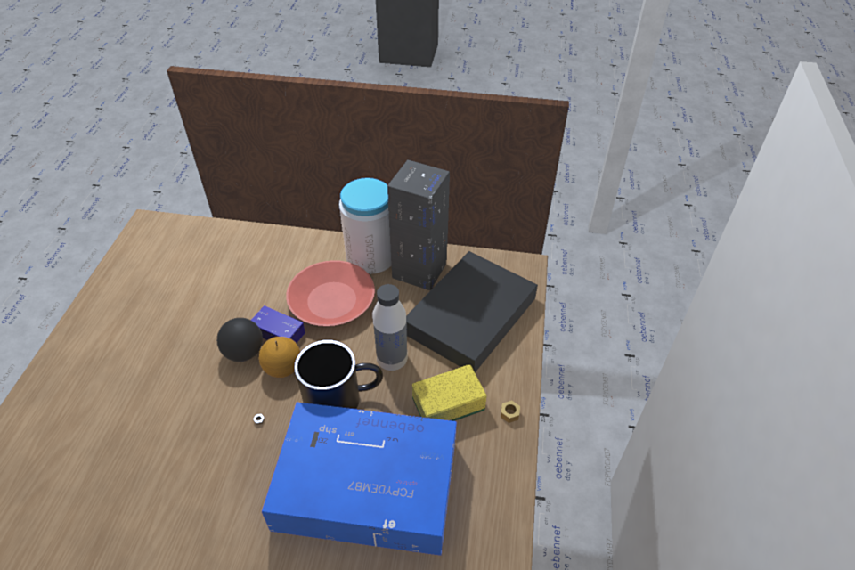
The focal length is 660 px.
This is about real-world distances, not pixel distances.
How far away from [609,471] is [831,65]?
2576 millimetres

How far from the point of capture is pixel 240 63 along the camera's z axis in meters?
3.191

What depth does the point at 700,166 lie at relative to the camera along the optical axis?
265.5 cm

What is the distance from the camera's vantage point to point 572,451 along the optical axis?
5.900 feet

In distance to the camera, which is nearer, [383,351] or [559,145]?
[383,351]

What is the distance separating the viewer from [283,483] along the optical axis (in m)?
0.811

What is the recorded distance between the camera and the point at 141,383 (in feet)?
3.215

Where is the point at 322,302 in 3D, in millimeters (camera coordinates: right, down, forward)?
(-171, 28, 1083)

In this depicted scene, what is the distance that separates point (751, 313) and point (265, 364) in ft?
2.261

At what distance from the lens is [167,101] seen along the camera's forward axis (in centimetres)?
296.7

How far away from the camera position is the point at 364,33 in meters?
3.400

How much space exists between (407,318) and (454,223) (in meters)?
0.513

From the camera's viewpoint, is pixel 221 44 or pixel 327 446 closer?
pixel 327 446

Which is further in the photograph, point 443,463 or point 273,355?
point 273,355

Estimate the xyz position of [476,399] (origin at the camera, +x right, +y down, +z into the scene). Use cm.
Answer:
(6.7, 15.9, 91.9)

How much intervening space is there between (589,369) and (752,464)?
1.126 meters

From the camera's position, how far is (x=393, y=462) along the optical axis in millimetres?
830

